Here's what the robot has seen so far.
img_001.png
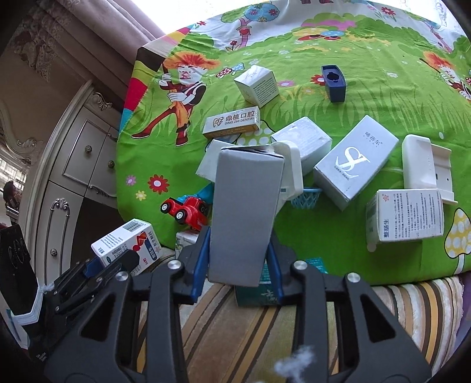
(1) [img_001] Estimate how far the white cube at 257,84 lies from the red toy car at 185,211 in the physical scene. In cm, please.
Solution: 17.6 centimetres
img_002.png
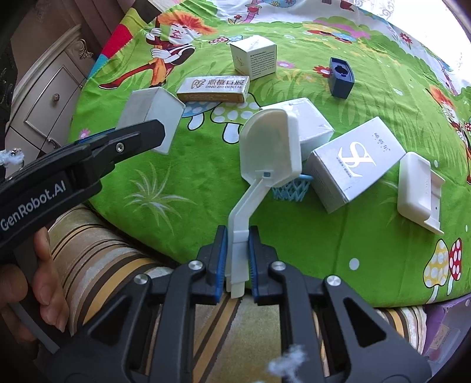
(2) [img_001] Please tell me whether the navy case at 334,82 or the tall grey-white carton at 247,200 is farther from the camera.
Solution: the navy case
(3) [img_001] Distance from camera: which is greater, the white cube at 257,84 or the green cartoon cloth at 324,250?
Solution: the white cube
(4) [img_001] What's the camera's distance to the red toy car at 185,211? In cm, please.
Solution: 18.1 centimetres
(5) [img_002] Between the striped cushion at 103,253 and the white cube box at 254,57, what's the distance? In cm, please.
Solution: 24.0 centimetres
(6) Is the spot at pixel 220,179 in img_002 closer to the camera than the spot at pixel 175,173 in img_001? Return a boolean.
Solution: true
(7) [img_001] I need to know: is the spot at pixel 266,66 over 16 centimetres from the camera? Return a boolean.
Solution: true
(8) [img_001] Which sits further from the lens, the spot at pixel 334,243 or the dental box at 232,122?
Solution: the dental box at 232,122
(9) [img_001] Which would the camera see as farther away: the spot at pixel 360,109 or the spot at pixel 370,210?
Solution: the spot at pixel 360,109
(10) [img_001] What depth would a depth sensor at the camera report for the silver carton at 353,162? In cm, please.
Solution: 12.6 centimetres
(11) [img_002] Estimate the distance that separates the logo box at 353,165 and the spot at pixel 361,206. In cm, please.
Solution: 4.6 centimetres
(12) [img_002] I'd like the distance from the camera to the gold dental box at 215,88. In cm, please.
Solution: 17.2 centimetres
